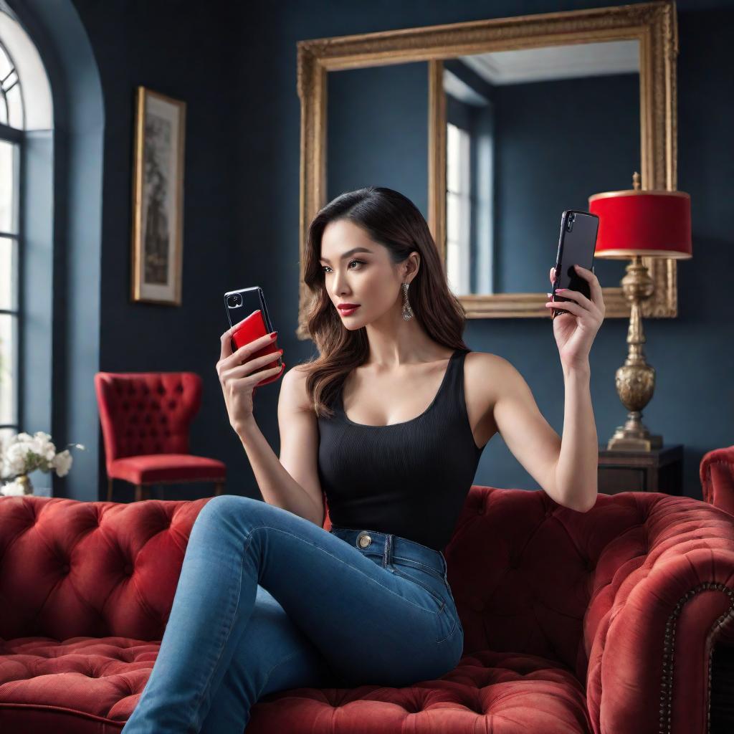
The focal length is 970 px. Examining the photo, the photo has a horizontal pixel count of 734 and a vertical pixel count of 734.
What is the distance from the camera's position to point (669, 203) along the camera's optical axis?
4.20 meters

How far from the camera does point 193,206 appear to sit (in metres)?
5.71

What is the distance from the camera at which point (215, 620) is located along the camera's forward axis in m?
1.55

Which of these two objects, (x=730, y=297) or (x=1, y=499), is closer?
(x=1, y=499)

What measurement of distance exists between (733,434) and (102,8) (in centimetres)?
388

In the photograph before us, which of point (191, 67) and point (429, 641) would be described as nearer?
point (429, 641)

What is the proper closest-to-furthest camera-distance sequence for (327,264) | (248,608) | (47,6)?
1. (248,608)
2. (327,264)
3. (47,6)

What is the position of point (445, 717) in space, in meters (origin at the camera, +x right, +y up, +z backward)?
(0.13, -0.58, -1.60)

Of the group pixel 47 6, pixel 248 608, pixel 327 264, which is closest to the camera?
pixel 248 608

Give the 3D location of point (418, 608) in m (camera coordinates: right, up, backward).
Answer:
(0.09, -0.44, -1.76)

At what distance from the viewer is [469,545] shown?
2.11 m

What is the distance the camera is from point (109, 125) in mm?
5047

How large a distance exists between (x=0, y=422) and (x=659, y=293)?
3.37 metres

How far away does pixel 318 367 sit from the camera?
7.27 feet

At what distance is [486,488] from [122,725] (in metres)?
0.94

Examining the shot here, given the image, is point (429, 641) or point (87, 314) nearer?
point (429, 641)

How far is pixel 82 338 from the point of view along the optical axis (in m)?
5.03

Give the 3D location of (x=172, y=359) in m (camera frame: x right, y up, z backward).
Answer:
(-1.12, 0.04, -5.57)

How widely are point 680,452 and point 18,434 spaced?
3309 mm

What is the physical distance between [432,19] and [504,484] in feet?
8.58

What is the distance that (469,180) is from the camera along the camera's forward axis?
527 cm

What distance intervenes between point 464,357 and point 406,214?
338mm

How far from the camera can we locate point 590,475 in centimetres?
183
